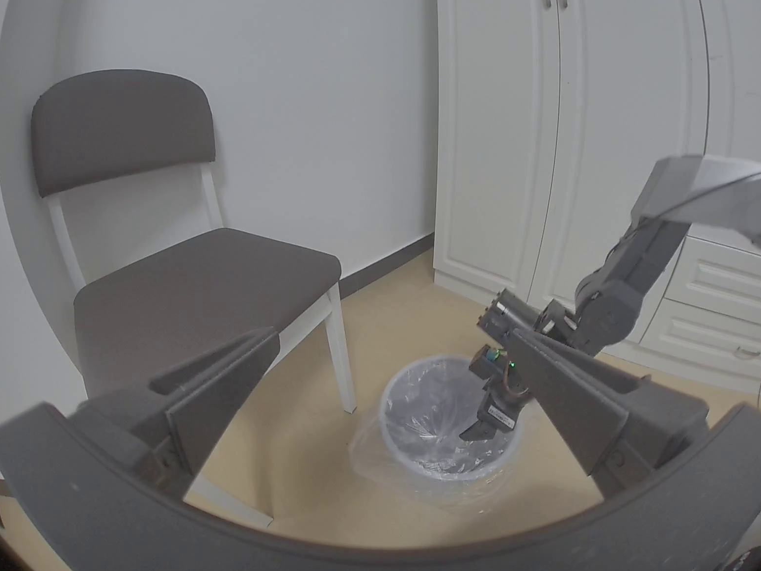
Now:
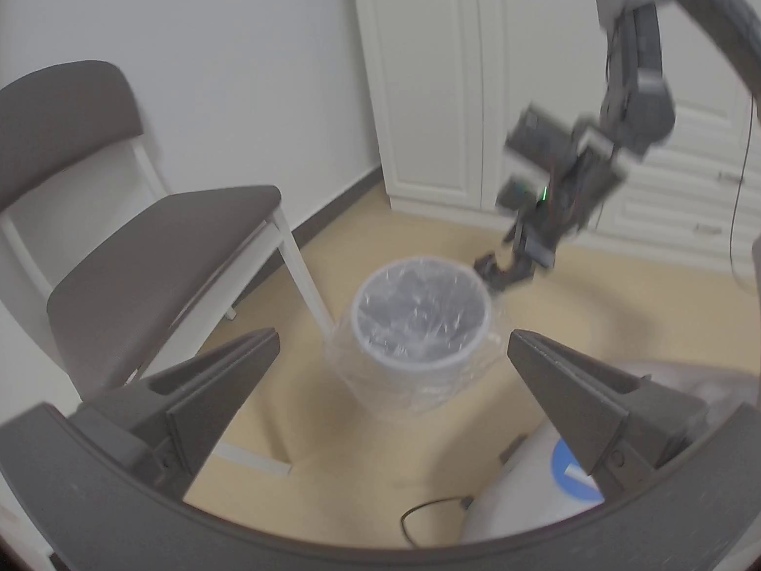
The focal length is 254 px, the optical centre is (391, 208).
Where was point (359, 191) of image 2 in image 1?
[406, 256]
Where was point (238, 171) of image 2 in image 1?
[296, 216]
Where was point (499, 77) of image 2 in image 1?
[570, 177]
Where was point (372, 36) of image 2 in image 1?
[450, 112]
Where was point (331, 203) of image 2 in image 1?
[376, 263]
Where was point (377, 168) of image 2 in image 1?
[428, 236]
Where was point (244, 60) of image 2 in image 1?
[325, 112]
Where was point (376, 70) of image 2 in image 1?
[448, 147]
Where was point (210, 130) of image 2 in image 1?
[279, 172]
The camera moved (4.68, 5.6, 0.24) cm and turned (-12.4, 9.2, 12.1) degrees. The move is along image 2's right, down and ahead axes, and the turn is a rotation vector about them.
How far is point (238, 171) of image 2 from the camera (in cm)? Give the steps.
In image 1: (296, 216)
Lens distortion: too large to triangulate
Estimated depth ~ 70.5 cm
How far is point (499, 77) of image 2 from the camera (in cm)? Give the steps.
In image 1: (570, 177)
Lens distortion: too large to triangulate
Estimated depth ~ 63.0 cm
